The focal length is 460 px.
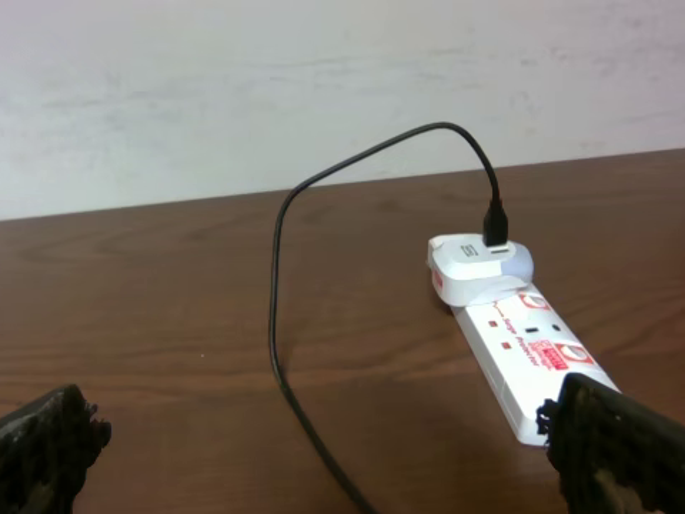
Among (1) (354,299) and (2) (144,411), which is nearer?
(2) (144,411)

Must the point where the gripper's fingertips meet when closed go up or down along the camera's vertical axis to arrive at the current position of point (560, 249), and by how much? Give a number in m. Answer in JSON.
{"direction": "up", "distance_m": 0.042}

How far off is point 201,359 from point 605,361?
28.6 cm

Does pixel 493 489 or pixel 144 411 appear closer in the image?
pixel 493 489

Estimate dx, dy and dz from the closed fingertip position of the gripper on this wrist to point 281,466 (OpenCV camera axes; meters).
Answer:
(-0.028, 0.086, 0.170)

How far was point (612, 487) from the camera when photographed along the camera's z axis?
0.08 metres

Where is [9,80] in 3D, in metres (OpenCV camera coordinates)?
(-0.385, -0.204, 0.504)

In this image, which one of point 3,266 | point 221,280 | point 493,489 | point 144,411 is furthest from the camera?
point 3,266

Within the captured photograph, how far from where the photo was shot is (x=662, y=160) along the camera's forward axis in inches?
23.84

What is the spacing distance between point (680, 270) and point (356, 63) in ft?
1.25

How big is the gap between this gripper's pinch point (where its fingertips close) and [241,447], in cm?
20.6

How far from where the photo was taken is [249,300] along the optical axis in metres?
0.41

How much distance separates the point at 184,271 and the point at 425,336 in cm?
24.5

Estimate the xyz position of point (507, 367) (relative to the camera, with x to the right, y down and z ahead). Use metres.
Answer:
(0.101, 0.068, 0.292)

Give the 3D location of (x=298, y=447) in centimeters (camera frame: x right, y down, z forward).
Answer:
(-2.6, 11.4, 27.5)

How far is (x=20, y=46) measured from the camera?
489 mm

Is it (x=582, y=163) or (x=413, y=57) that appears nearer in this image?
(x=413, y=57)

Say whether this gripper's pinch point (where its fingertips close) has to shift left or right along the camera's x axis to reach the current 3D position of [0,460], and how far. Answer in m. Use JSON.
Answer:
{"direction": "left", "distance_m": 0.044}

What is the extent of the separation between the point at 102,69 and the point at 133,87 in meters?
0.04

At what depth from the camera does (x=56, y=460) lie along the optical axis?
7.7 centimetres

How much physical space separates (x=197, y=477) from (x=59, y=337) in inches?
8.07

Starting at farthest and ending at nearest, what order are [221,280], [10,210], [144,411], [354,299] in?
[10,210] → [221,280] → [354,299] → [144,411]

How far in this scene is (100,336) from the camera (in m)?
0.38

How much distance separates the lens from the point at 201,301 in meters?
0.41

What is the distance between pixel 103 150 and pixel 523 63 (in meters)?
0.52

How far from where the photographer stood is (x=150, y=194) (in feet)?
1.94

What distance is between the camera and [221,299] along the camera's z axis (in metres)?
0.41
